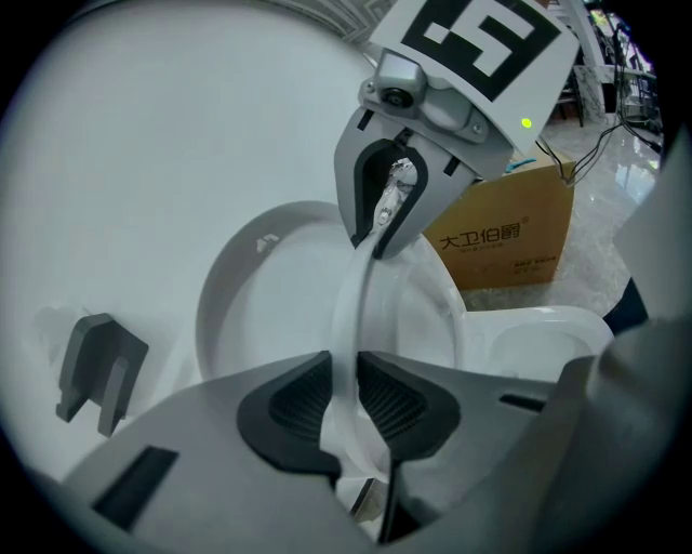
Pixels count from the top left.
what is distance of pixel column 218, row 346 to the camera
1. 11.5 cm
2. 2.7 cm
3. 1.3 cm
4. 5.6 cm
1. 11.5 cm
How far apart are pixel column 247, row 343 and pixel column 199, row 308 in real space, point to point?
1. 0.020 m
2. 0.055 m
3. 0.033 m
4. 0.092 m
2. 0.055 m
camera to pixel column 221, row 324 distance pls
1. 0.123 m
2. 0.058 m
1. 0.123 m
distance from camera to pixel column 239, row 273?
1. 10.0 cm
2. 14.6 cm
2. 14.6 cm
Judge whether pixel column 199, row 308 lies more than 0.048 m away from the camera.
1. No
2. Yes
2. Yes
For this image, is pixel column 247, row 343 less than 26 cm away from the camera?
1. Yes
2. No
1. Yes
